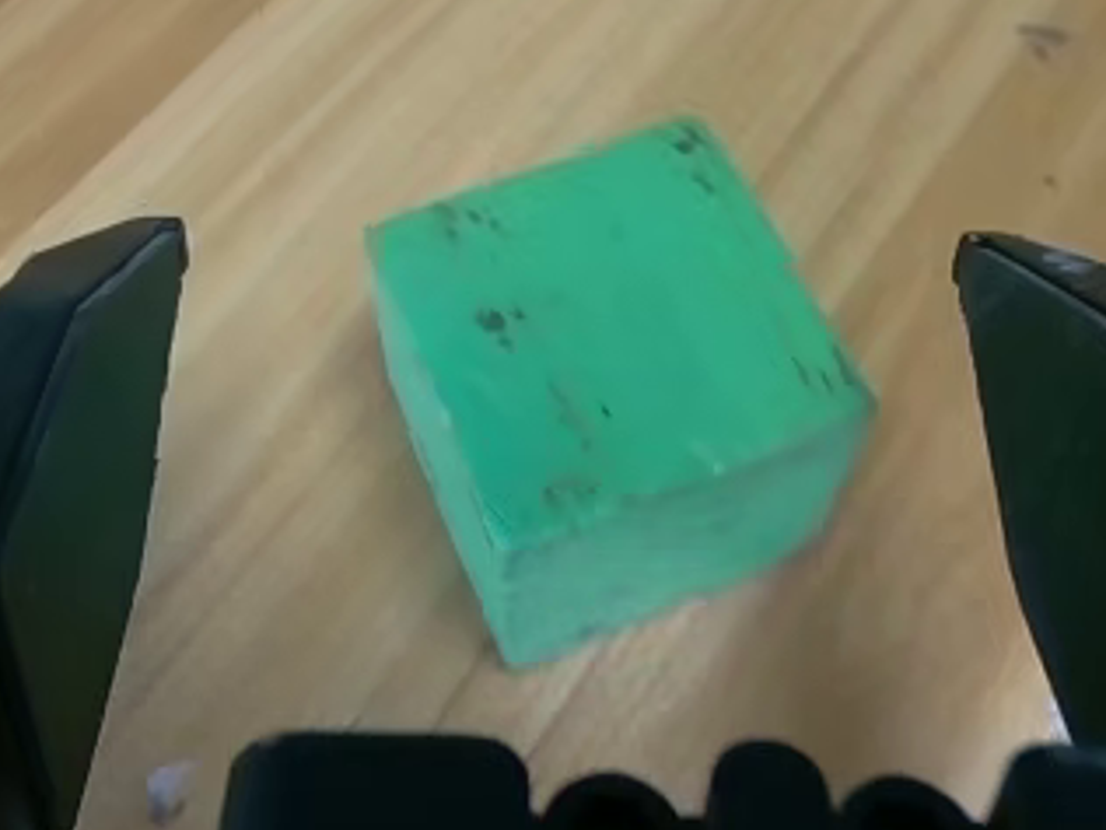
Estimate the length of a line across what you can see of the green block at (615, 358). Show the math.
Actual size ~ 5.2 cm
Opposite edges: (536, 167), (710, 588)
Apparent size = sqrt((710 - 536)**2 + (588 - 167)**2) = 456 px
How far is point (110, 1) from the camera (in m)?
0.22
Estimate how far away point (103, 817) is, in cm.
14.9
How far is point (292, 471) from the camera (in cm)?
17.2
